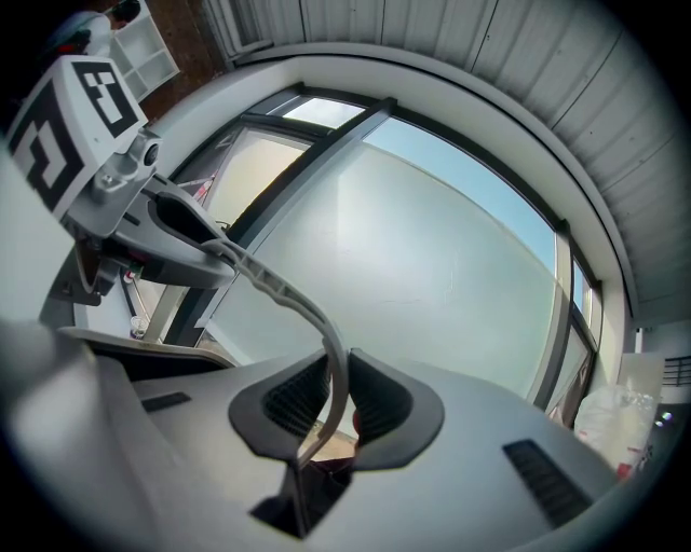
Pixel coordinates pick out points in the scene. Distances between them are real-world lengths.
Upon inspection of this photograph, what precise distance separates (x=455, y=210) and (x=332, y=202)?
61.4 cm

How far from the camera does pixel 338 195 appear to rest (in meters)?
0.717

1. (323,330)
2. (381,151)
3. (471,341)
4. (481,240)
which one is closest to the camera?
(323,330)

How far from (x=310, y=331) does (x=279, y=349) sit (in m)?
0.140

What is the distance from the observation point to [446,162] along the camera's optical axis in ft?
2.665

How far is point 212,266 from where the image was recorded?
10.6cm

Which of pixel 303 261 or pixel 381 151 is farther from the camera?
pixel 381 151

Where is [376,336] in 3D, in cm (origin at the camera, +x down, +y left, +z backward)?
(23.4, -11.5, -56.2)

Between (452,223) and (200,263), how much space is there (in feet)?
2.907

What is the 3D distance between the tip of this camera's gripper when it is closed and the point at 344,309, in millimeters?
488

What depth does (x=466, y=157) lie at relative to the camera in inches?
33.02

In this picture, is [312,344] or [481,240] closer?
[312,344]

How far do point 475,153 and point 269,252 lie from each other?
4.863 ft

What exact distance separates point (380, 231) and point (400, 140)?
0.730 m

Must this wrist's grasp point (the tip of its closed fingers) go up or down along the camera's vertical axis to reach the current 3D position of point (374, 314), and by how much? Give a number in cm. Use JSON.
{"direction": "down", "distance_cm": 10.1}

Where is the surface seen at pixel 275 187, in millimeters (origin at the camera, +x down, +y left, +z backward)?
(-355, 284, -602)

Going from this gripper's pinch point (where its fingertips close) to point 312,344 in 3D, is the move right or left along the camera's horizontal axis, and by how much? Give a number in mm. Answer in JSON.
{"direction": "left", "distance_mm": 108}

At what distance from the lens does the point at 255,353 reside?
544 mm

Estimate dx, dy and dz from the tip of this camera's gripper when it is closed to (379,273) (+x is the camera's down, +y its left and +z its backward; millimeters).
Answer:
(-50, -143, -516)

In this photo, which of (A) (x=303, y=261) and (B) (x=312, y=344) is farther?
(A) (x=303, y=261)

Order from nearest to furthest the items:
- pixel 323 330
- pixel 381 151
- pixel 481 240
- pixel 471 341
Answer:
pixel 323 330
pixel 471 341
pixel 481 240
pixel 381 151

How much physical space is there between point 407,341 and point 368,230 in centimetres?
46.8

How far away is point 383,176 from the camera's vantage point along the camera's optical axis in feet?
2.456

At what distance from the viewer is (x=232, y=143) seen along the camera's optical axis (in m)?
0.897

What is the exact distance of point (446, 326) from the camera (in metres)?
0.568

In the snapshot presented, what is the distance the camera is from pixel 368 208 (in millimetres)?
698

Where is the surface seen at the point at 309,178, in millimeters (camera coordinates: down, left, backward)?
(-435, 162, -684)
